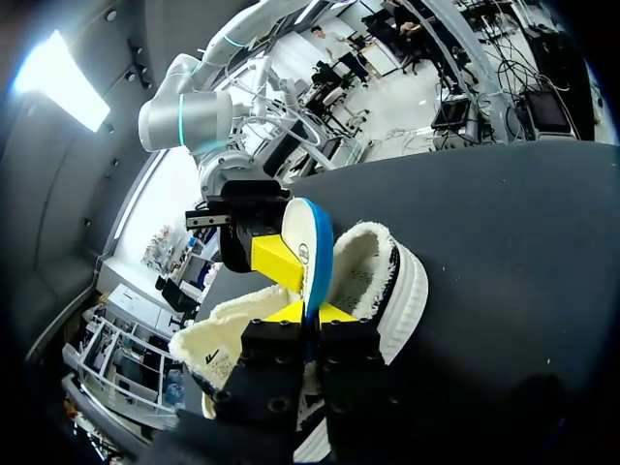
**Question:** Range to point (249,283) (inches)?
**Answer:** 14.3 inches

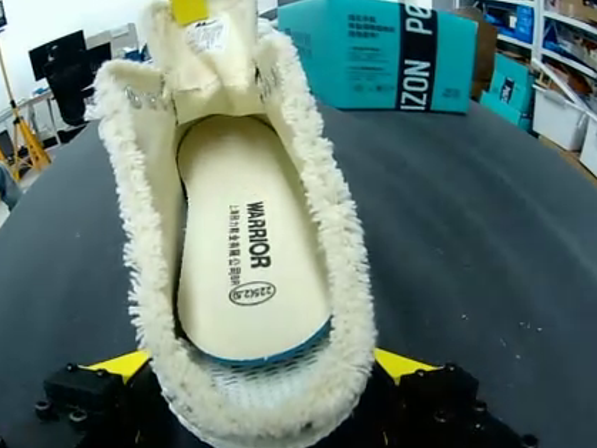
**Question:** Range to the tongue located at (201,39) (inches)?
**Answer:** 5.3 inches

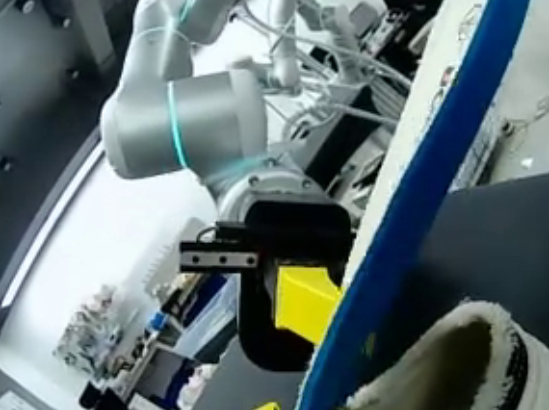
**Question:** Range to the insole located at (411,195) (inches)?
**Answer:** 3.1 inches

